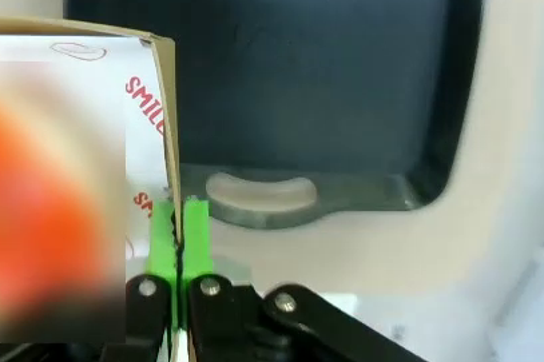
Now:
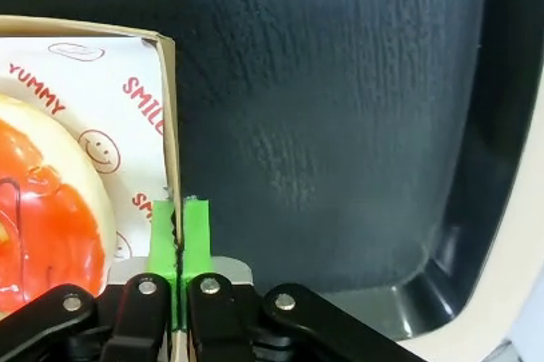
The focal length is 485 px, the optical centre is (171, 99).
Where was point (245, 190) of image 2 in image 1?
[305, 86]
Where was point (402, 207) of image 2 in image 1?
[401, 112]
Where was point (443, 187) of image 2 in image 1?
[426, 102]
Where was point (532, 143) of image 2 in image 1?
[487, 84]
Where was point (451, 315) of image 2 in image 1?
[435, 195]
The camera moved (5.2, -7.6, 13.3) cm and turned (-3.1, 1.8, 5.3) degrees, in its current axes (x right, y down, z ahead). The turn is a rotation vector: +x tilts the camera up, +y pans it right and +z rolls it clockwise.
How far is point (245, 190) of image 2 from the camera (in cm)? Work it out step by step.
In image 1: (305, 86)
Lens distortion: small
Corrected for the turn = (305, 86) rotated by (3.1, -1.8, -5.3) degrees = (286, 48)
Parallax in y = 48 - 190 = -142 px
Pixels from centre = 48 - 99 = -51 px
Depth = (focal length * move down - pixels from centre * move ahead) / parallax = (485 * (-7.6) - (-51) * 13.3) / (-142) = (-3686 - (-678.3)) / (-142) = -3007.7 / (-142) = 21.2 cm
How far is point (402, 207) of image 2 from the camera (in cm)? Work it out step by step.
In image 1: (401, 112)
Lens distortion: too large to triangulate
Depth ≈ 20.9 cm
